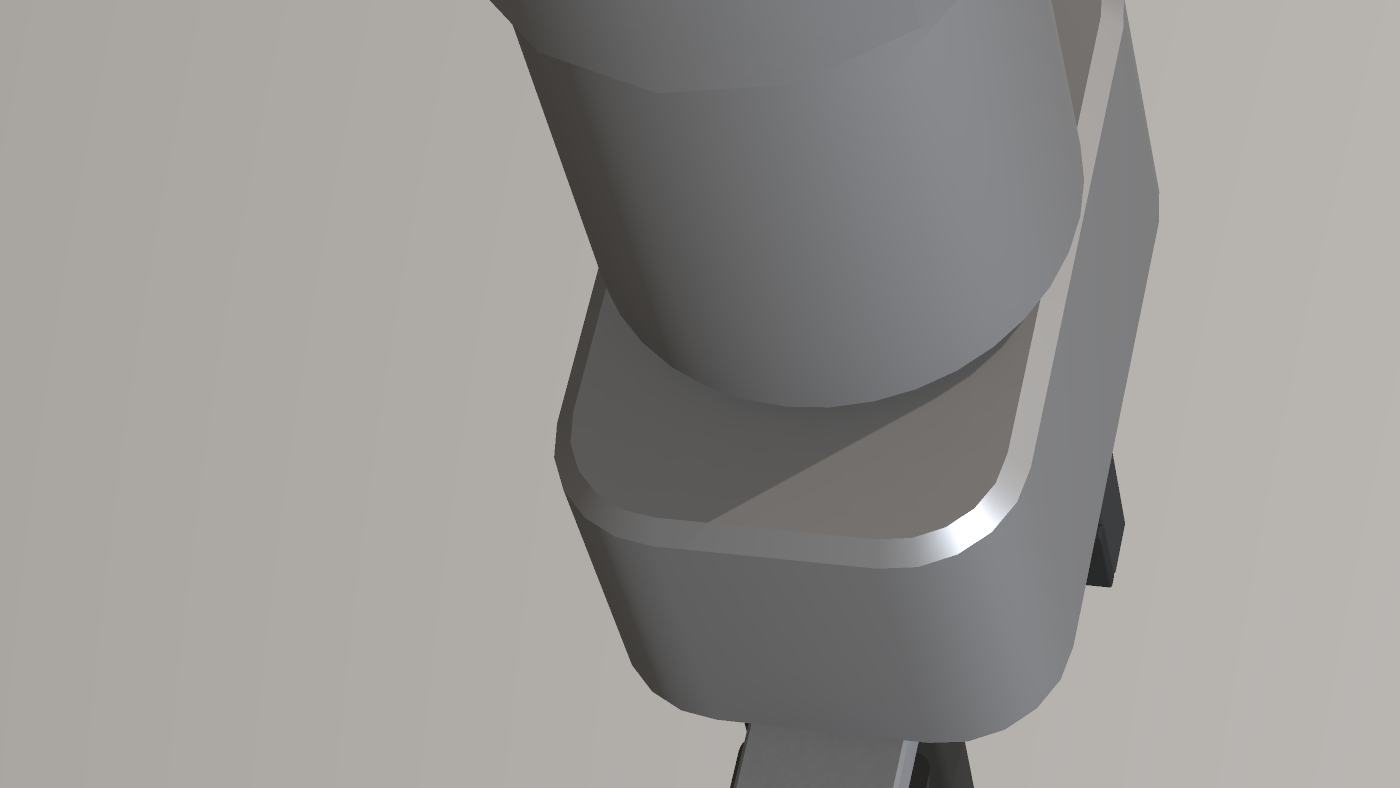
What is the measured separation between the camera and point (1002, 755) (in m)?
1.74

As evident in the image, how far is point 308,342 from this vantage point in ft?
5.75

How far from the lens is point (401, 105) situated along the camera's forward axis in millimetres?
1762

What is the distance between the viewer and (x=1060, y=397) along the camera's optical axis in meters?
0.57

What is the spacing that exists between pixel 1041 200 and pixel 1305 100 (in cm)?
122.4

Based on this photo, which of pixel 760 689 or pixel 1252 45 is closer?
pixel 760 689

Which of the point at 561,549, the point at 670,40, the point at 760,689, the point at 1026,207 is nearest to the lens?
the point at 670,40

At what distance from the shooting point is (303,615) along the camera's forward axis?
68.54 inches

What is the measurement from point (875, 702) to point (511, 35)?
3.923 feet

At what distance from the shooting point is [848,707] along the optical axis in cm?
58.7

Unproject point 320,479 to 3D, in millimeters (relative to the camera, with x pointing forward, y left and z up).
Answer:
(1747, 133, -30)

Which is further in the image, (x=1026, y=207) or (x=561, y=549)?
(x=561, y=549)

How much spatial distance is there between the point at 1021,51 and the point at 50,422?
1244mm

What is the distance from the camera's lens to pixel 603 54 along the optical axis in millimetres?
507

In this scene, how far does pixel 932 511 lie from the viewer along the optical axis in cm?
55.6

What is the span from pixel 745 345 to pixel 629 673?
119.0 centimetres

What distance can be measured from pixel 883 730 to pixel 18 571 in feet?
3.88

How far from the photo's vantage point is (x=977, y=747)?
5.694 feet

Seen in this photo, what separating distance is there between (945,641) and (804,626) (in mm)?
16

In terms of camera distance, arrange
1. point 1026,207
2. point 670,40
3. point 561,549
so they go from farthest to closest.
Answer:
point 561,549, point 1026,207, point 670,40

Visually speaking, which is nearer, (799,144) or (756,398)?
(799,144)

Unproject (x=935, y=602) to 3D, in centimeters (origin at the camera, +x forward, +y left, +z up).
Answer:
(56.2, -2.6, -2.3)

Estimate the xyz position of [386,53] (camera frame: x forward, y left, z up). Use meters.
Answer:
(1.765, 0.111, 0.120)
